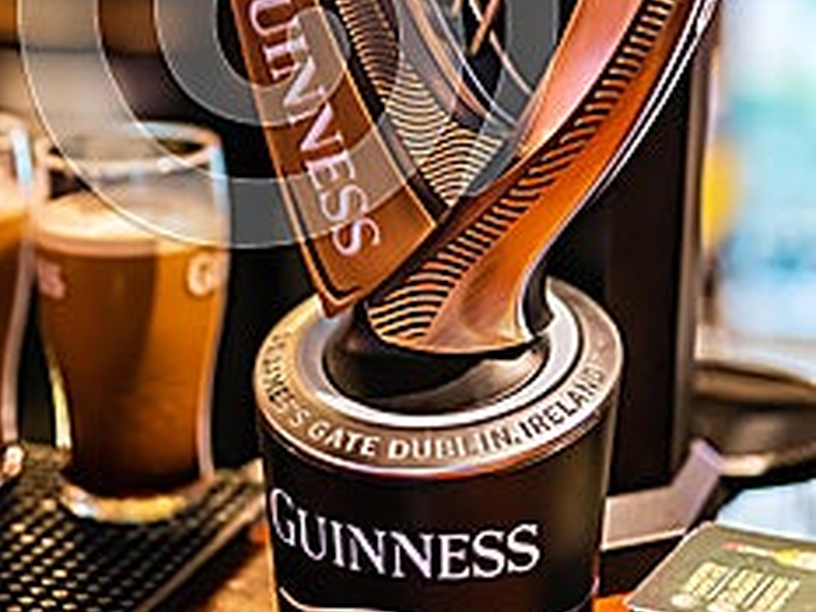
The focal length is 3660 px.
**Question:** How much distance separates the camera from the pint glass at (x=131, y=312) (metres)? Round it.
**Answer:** approximately 1.4 m

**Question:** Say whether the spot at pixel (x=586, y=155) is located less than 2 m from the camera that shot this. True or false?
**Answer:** true

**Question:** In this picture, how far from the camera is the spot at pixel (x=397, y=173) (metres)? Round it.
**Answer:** approximately 1.2 m

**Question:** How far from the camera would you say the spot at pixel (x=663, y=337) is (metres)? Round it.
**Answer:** approximately 1.4 m

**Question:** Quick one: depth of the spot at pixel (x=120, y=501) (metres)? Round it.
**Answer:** approximately 1.4 m

